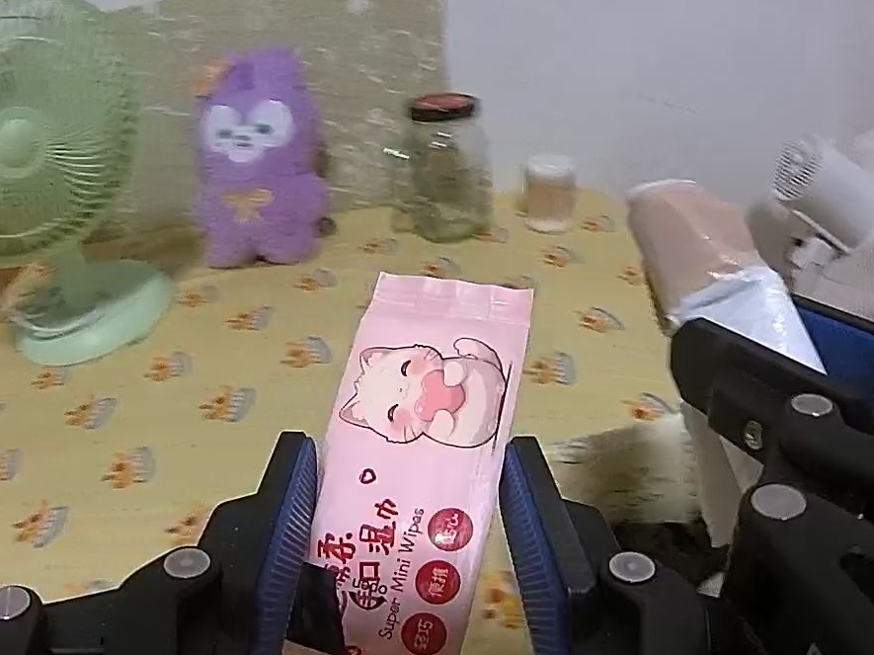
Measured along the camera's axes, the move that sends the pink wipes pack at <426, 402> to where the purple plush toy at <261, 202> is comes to 14 centimeters to the left, 11 centimeters up and 45 centimeters forward.
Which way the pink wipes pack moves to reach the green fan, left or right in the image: left.
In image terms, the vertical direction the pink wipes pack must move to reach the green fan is up.
